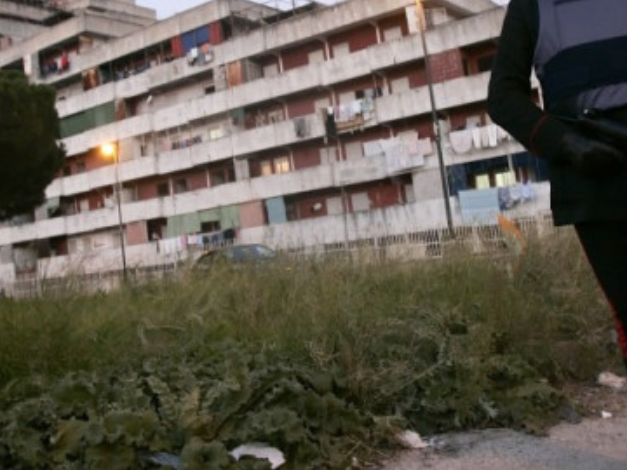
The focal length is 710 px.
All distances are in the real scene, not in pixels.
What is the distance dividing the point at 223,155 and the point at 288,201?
16.9 ft

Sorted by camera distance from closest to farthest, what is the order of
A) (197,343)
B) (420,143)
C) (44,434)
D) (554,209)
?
(554,209) < (44,434) < (197,343) < (420,143)

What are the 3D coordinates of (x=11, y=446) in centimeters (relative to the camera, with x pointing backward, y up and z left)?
(-298, -84, 120)

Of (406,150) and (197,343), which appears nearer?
(197,343)

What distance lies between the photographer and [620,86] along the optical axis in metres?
2.33

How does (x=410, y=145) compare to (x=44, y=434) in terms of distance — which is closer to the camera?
(x=44, y=434)

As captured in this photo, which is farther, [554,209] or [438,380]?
[438,380]

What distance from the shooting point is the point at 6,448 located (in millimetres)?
3047

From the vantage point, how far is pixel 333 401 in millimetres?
3213

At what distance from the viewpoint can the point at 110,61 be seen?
50.0 m

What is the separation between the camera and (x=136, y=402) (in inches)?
127

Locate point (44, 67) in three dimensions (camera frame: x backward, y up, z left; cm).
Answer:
(-5545, 1307, 2076)

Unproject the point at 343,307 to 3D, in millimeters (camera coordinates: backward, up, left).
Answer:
(-4193, -417, -183)

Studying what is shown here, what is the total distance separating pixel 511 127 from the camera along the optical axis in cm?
256

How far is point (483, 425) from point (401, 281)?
6.73 feet

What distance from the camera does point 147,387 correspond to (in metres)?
3.49

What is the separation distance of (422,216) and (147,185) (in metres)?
21.6

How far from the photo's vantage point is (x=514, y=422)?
11.1ft

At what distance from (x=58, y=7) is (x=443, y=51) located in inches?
1872

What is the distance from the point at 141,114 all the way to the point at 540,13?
4789 centimetres

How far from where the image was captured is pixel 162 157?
152ft

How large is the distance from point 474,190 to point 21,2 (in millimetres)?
52474

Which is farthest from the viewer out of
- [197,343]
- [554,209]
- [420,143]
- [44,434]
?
[420,143]
